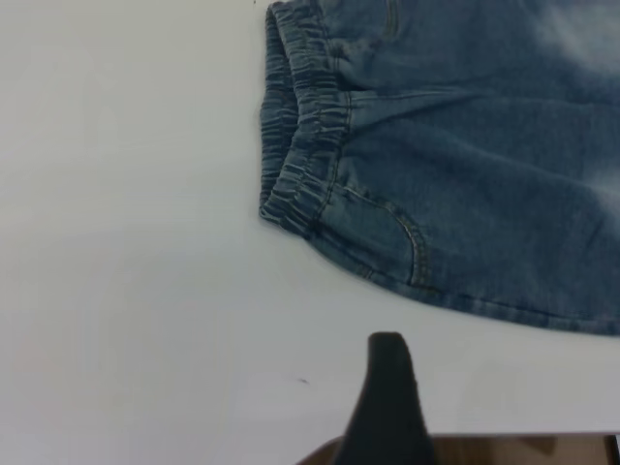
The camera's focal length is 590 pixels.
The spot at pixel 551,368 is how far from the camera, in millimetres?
Depth: 390 millimetres.
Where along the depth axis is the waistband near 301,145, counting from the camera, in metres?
Estimated at 0.433 metres.
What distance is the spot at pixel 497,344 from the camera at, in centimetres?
Roughly 39.5 centimetres.
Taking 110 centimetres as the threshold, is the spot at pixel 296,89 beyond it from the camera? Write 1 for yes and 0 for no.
0
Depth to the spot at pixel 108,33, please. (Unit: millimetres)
Close to 473 millimetres.
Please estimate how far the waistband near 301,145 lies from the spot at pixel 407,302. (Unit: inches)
Best guess: 5.4 inches.
